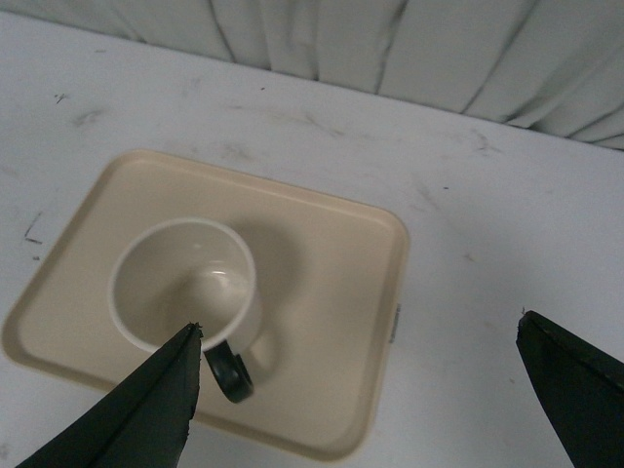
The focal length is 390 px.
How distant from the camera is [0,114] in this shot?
425mm

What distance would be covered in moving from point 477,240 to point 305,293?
0.564 ft

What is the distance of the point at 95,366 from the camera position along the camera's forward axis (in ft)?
1.010

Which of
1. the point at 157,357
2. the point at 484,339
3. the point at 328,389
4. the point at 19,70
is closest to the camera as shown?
the point at 157,357

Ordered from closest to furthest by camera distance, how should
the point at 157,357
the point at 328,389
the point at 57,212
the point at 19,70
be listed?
1. the point at 157,357
2. the point at 328,389
3. the point at 57,212
4. the point at 19,70

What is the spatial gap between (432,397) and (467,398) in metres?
0.028

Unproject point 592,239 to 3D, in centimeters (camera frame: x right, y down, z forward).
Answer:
(27.1, 0.1, 37.3)

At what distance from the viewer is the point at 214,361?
240 millimetres

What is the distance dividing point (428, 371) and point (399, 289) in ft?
0.236

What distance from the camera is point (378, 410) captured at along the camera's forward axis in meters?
0.300

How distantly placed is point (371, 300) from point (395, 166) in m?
0.149

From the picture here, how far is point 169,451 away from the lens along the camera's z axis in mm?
82

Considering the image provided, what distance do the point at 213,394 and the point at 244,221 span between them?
15.4cm

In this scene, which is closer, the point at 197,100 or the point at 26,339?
the point at 26,339

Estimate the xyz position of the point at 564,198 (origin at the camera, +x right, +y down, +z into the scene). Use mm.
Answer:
(256, -41, 392)

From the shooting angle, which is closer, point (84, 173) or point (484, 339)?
point (484, 339)

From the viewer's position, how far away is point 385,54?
0.381 metres

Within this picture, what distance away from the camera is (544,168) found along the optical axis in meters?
0.408

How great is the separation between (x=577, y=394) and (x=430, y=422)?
9.73 inches

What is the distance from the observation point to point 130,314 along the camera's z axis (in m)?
0.262

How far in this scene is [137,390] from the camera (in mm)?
74

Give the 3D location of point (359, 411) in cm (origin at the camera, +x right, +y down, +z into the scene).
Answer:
(3.6, 13.3, 29.8)

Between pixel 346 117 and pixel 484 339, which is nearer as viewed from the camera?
pixel 484 339
